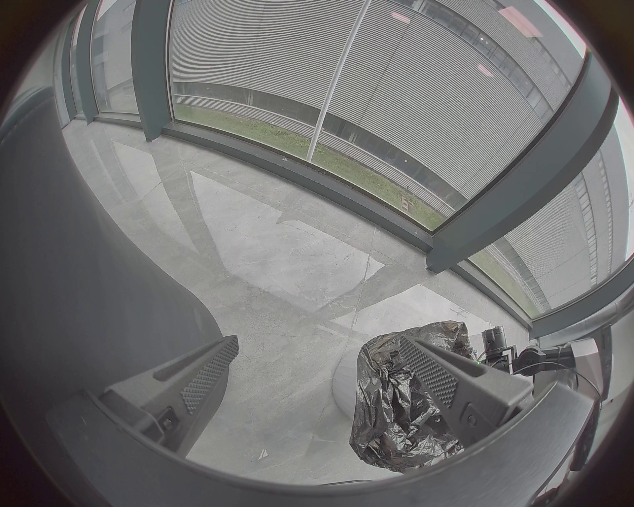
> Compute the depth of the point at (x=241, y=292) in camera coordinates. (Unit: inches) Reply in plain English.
From the viewpoint of this photo, the point at (x=241, y=292) is 15 inches away.
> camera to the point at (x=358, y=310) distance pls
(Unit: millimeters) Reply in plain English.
In camera coordinates, the point at (x=358, y=310) has a depth of 462 millimeters.
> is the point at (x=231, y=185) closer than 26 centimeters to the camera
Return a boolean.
false
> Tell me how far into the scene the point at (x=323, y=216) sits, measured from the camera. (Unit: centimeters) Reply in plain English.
From the lens, the point at (x=323, y=216) is about 59 centimeters away.
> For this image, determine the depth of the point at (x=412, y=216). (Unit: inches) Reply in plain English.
The camera is separated from the point at (x=412, y=216) by 26 inches.
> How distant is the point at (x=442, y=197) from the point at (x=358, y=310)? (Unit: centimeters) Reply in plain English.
The direct distance between the point at (x=358, y=310) and the point at (x=442, y=197) works out to 51 centimeters.
